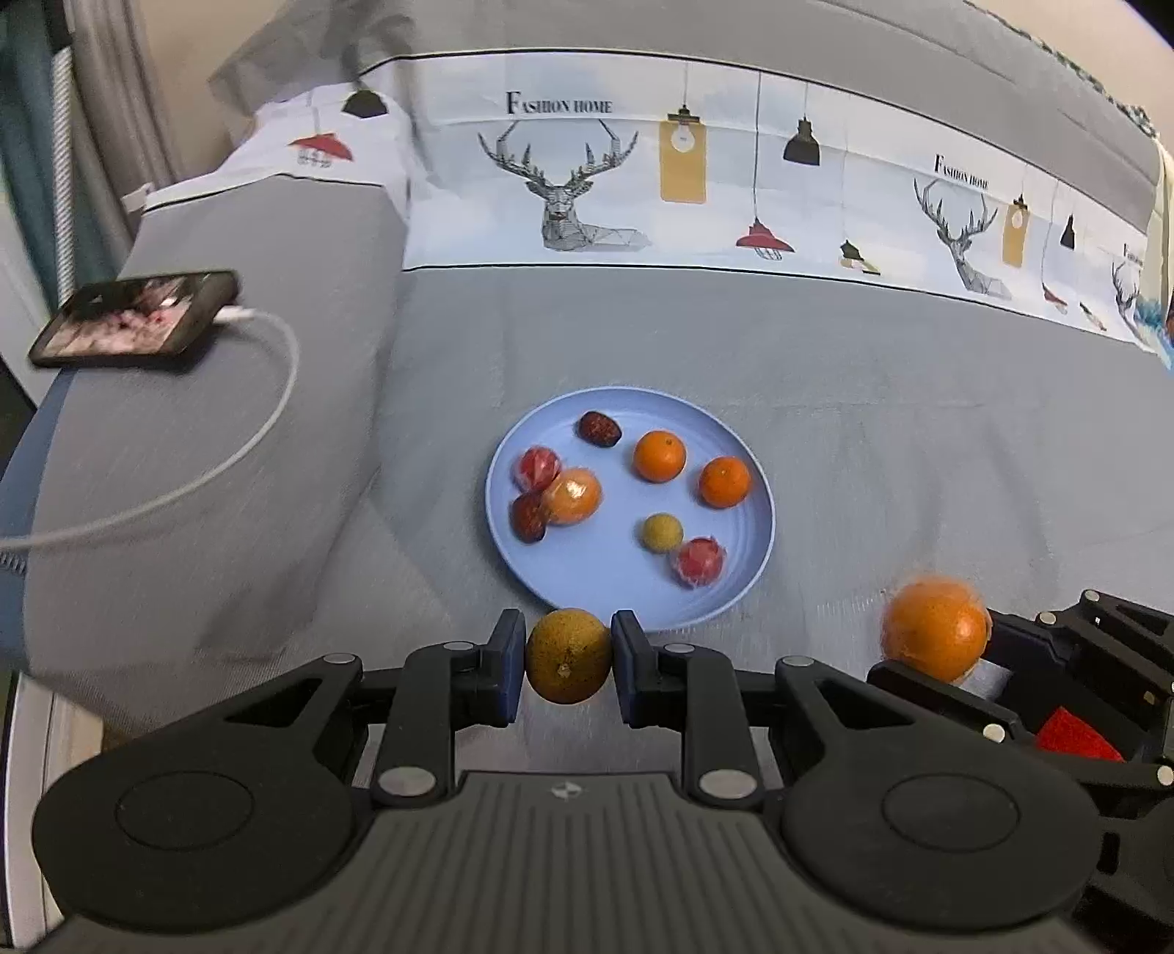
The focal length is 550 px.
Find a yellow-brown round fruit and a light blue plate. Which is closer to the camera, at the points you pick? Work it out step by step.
Yellow-brown round fruit: pixel (566, 654), depth ≈ 12.7 cm
Light blue plate: pixel (756, 536), depth ≈ 36.1 cm
Comparison: 12.7 < 36.1
Answer: yellow-brown round fruit
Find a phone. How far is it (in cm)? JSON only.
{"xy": [139, 315], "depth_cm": 23.5}
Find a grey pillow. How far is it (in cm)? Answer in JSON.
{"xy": [263, 526], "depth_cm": 23.1}
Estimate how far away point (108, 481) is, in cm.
19.1
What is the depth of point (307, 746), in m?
0.063
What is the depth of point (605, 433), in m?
0.401
